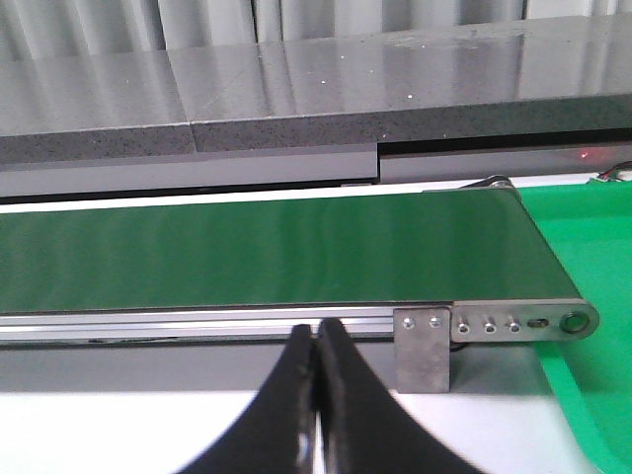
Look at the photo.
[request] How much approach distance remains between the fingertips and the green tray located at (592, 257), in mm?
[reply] 278
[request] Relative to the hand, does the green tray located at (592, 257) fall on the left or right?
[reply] right
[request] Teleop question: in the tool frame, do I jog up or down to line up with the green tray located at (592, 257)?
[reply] down
